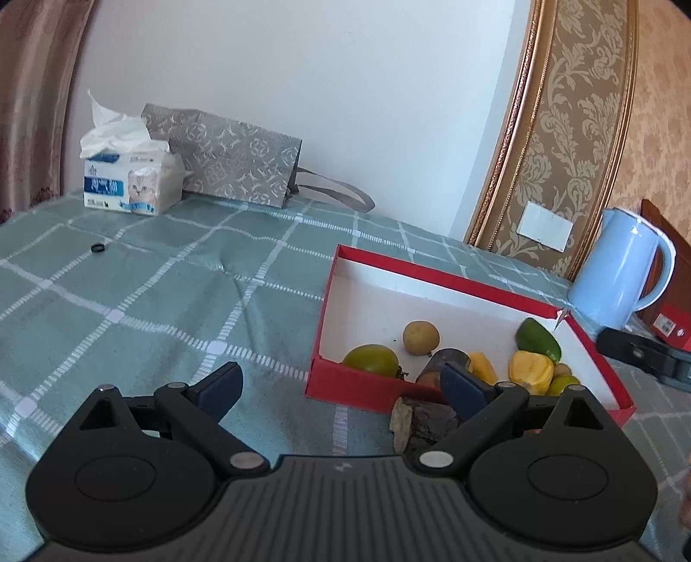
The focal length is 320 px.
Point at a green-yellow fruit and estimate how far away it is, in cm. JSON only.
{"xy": [372, 359], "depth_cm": 19.0}
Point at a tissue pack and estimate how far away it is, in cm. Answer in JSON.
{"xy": [130, 181], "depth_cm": 33.3}
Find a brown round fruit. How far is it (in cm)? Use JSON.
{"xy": [421, 337], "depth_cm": 24.6}
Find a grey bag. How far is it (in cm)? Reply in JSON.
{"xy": [242, 168], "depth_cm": 46.9}
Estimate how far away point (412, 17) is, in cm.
57.3
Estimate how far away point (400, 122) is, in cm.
70.6
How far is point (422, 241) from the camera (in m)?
0.575
